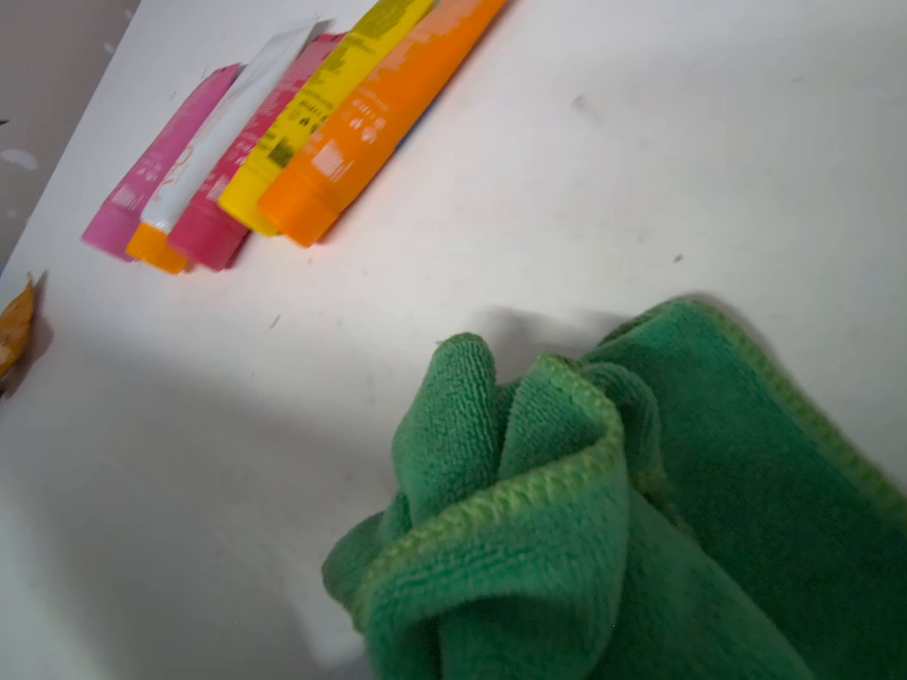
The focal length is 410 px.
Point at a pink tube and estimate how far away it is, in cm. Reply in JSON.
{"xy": [110, 229], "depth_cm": 23.5}
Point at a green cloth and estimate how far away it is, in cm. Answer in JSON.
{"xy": [795, 578], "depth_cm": 7.2}
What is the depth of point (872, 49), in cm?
9.3
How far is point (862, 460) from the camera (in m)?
0.07
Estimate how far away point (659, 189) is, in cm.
10.7
